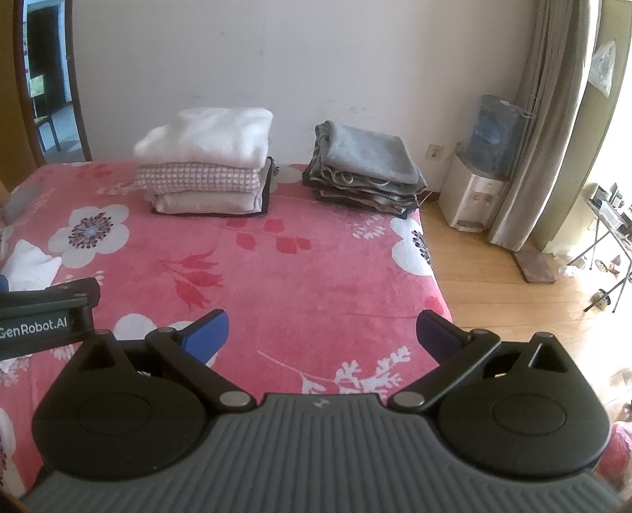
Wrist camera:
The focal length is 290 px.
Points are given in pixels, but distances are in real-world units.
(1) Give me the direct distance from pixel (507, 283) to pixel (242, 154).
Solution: Around 139 centimeters.
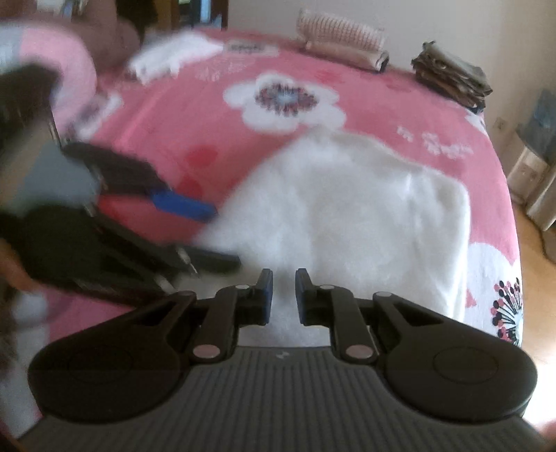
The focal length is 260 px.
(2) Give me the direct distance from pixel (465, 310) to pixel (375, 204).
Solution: Around 15 centimeters.
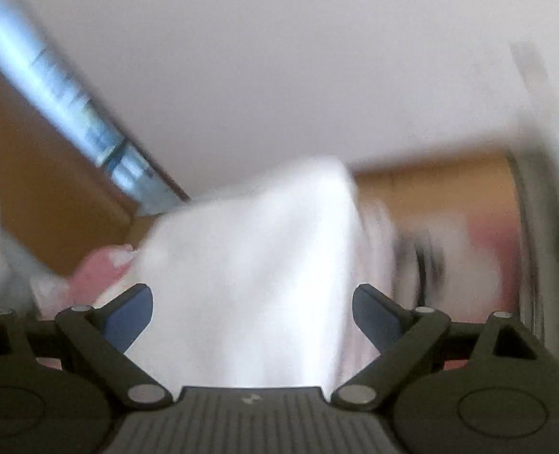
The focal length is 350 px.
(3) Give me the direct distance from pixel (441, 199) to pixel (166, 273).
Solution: Around 97 centimeters.
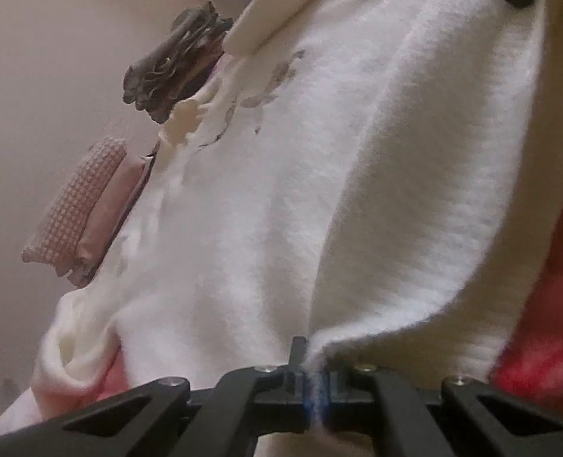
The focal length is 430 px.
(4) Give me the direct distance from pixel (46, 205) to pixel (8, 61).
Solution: Around 64 centimeters.
